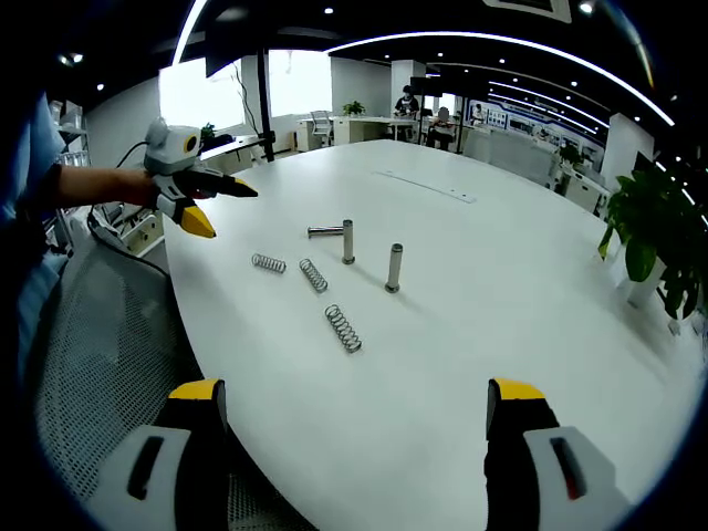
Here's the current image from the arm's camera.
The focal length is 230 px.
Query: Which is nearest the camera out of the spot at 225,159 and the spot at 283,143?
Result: the spot at 225,159
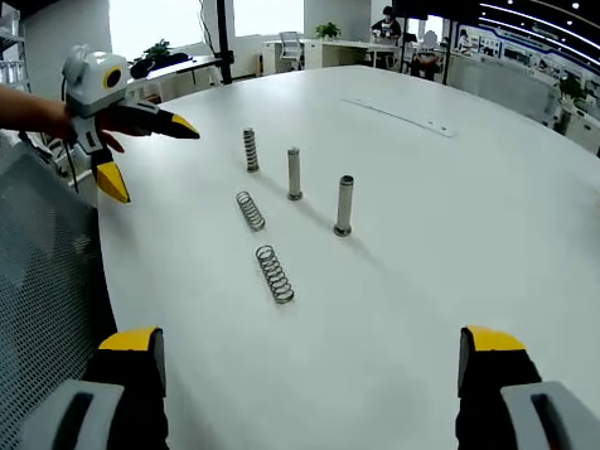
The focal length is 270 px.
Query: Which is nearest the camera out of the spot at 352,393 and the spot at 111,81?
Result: the spot at 352,393
